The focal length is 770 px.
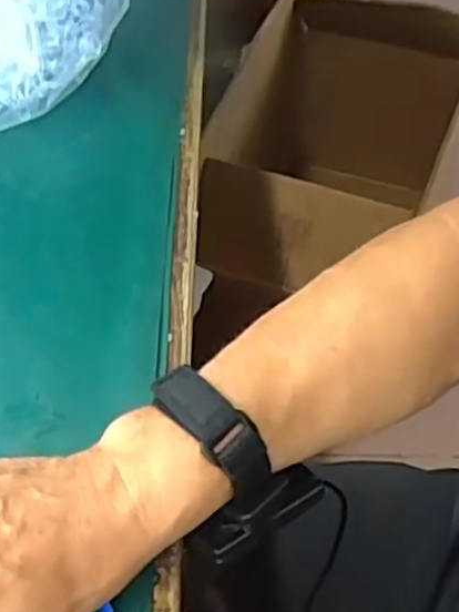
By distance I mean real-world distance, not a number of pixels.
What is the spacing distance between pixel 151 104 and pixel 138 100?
14mm

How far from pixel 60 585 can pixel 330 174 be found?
4.611ft

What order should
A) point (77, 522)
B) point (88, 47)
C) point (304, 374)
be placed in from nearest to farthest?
1. point (77, 522)
2. point (304, 374)
3. point (88, 47)

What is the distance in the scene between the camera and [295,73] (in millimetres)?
1459

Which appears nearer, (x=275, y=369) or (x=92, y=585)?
(x=92, y=585)

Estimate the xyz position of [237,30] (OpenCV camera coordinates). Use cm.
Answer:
(1.2, -45.9, 130.7)

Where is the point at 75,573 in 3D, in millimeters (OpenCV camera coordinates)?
(-65, 114, 319)

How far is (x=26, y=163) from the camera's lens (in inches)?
21.99

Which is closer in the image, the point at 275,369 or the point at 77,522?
the point at 77,522

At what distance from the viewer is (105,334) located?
1.532ft

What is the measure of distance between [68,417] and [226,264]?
642 millimetres

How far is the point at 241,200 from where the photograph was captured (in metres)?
1.026

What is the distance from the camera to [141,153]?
57.7 centimetres

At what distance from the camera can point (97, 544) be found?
322 mm

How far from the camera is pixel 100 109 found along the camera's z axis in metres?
0.611

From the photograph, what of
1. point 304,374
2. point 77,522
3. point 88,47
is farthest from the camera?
point 88,47

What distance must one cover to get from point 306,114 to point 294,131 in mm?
46

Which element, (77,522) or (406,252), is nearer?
(77,522)

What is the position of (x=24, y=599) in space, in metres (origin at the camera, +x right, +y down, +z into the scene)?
(-0.084, 0.120, 0.307)

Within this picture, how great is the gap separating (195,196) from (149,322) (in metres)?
0.105

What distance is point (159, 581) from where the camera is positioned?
0.372 m

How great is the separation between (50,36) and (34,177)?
10.5 cm

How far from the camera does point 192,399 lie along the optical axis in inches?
13.77
